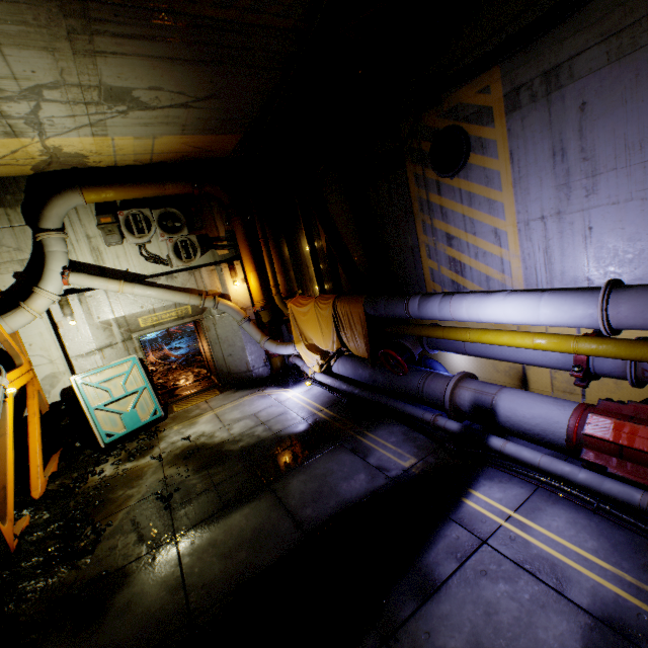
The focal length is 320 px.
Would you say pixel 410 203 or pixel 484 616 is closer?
pixel 484 616

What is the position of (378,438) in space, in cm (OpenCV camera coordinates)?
(102, 216, 608)

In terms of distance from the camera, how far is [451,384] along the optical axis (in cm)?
579

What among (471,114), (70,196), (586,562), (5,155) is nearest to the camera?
(586,562)

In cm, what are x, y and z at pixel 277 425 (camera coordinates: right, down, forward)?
(-107, 236, 752)

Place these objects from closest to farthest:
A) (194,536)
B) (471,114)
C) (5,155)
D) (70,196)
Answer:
(194,536), (471,114), (5,155), (70,196)

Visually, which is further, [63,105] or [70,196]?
[70,196]

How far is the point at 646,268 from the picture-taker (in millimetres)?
4078

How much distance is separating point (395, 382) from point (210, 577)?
4.63 metres

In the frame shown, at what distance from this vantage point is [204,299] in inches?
389

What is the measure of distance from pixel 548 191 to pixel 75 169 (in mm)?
10697

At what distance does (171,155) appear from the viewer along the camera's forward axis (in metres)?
9.01

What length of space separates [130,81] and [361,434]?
25.0 ft

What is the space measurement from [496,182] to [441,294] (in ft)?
6.49

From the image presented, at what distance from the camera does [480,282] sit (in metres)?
6.05

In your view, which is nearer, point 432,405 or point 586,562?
point 586,562

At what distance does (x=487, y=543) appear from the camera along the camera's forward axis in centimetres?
363

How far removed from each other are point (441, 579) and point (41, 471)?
8.04 metres

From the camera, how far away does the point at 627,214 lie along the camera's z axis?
4078 millimetres

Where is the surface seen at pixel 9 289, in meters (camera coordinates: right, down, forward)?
(-7.93, -0.88, 8.17)

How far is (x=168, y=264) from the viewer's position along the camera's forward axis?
32.5 feet

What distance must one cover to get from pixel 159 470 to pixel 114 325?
15.3 feet

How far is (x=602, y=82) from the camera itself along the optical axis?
3918 millimetres
